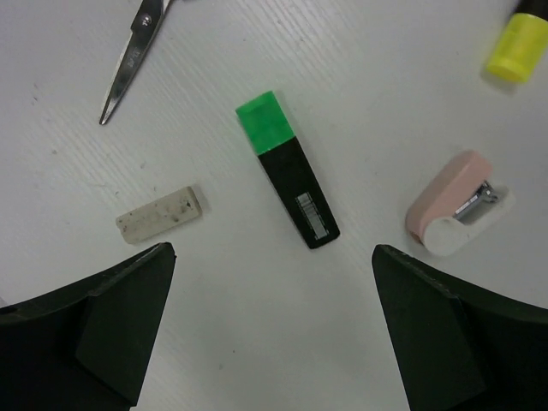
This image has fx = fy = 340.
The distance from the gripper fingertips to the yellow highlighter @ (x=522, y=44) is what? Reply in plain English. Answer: Straight-line range from the fingertips to the yellow highlighter @ (x=522, y=44): 19.3 cm.
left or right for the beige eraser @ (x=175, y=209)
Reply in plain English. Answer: The beige eraser @ (x=175, y=209) is positioned to the gripper's left.
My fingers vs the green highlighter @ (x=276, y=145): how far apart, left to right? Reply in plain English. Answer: For the fingers to line up with the green highlighter @ (x=276, y=145), the hand should shift 0.3 cm to the right.
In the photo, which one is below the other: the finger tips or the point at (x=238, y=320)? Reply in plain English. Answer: The point at (x=238, y=320) appears below the finger tips in the photo.
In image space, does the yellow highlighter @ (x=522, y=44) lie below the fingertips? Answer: No.
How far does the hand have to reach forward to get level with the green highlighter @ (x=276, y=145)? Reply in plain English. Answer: The green highlighter @ (x=276, y=145) lies ahead of the gripper tips, along the gripper axis, by 8.0 cm.
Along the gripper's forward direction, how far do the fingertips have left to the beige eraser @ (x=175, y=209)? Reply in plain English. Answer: The gripper's remaining advance to be level with the beige eraser @ (x=175, y=209) is 5.9 cm.
